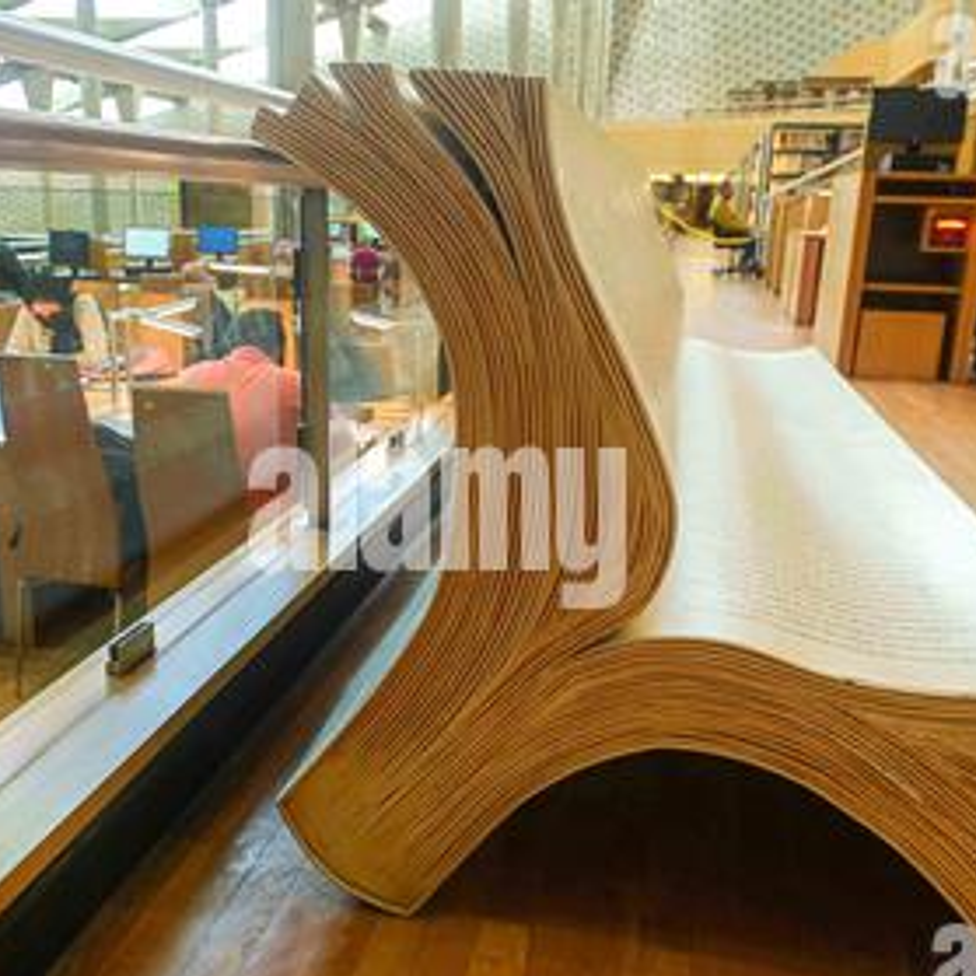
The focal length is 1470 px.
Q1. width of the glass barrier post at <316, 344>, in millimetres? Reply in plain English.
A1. The true width of the glass barrier post at <316, 344> is 58 millimetres.

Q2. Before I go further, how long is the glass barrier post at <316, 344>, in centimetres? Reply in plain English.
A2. In real life, the glass barrier post at <316, 344> is about 80.0 centimetres long.

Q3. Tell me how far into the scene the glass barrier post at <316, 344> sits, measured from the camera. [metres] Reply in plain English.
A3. Relative to the camera, the glass barrier post at <316, 344> sits at a depth of 3.502 metres.

